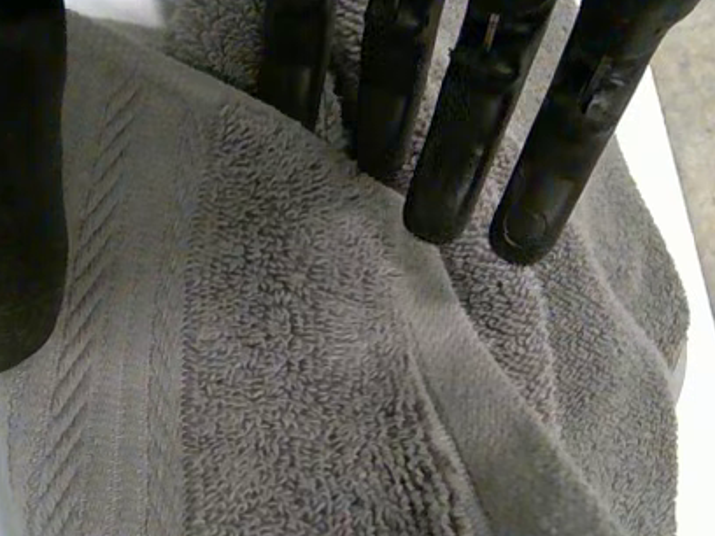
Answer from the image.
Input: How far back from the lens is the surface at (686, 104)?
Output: 0.678 m.
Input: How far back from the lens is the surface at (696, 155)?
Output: 0.657 m.
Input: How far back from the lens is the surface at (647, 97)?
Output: 0.677 m.
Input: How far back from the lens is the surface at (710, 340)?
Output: 0.585 m.
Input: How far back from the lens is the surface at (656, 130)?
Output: 0.658 m.
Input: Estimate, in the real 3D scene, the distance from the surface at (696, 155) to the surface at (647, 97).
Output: 0.070 m.
